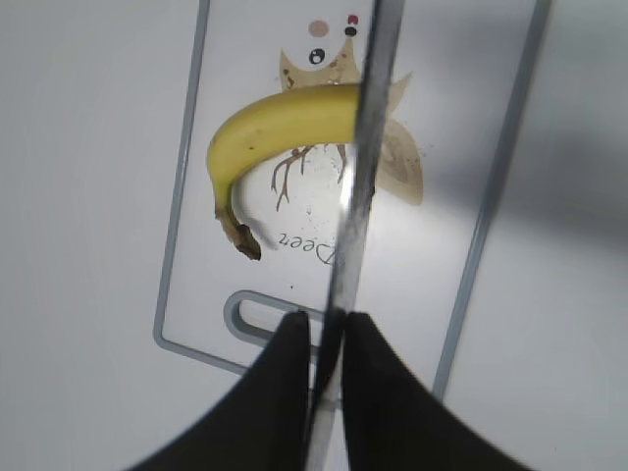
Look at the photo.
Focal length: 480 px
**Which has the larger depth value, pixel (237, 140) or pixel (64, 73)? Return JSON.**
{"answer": "pixel (64, 73)"}

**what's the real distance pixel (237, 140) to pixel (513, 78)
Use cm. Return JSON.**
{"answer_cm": 17.4}

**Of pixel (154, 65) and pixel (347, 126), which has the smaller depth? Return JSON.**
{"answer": "pixel (347, 126)"}

